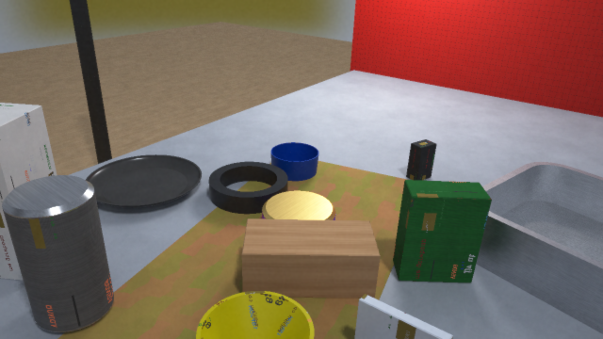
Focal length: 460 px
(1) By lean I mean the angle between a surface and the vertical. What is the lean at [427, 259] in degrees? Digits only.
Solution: 0
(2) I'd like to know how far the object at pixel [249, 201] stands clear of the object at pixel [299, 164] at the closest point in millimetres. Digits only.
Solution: 9
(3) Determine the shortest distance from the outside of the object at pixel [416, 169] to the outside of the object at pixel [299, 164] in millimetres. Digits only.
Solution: 131
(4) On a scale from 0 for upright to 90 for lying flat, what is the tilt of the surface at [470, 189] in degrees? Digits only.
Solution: 90
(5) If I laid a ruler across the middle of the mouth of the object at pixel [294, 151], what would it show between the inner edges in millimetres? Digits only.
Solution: 69
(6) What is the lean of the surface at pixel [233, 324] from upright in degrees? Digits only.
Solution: 37
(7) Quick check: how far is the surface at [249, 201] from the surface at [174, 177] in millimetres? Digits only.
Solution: 144
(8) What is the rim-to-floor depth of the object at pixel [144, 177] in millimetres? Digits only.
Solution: 12
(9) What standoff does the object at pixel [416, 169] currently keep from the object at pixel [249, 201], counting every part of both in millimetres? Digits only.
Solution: 184
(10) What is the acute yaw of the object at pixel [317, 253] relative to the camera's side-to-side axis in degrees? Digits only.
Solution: 1
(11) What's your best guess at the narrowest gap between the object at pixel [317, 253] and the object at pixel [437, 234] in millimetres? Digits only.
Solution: 29
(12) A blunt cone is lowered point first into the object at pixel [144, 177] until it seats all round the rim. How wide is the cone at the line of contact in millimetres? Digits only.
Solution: 147
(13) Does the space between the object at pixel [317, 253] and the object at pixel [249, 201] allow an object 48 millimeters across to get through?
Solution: yes
